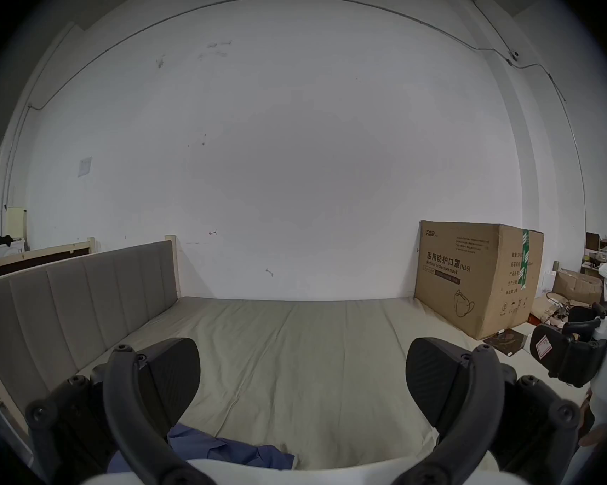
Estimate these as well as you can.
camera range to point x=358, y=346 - 65.5 cm
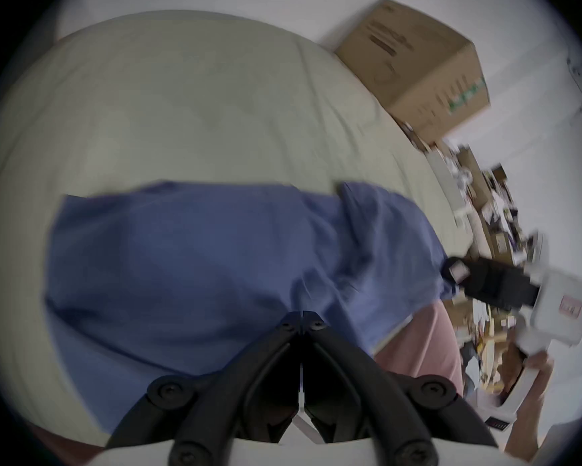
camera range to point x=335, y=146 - 22.9 cm
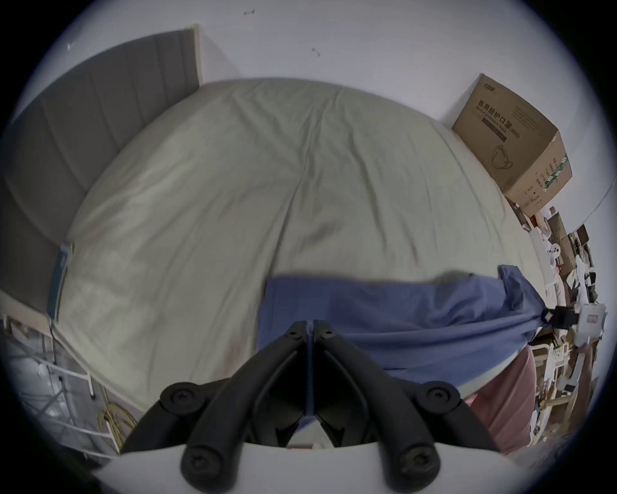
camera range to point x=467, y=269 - 24.6 cm
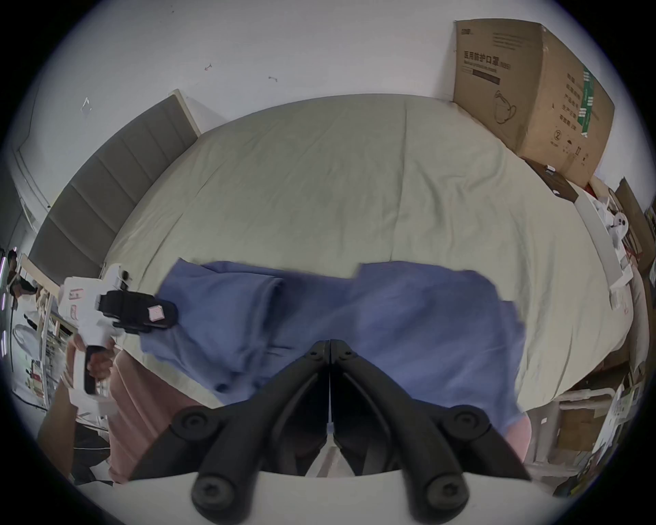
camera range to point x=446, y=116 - 48.2 cm
